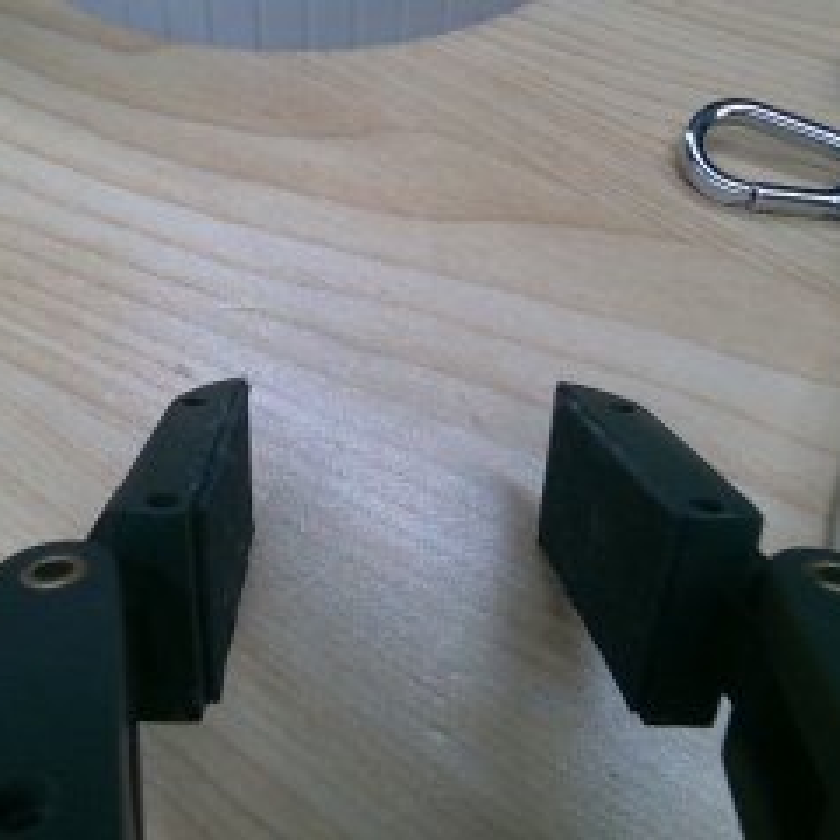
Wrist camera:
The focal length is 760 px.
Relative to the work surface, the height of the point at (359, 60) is 0.000 meters.
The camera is 0.103 meters above the work surface.
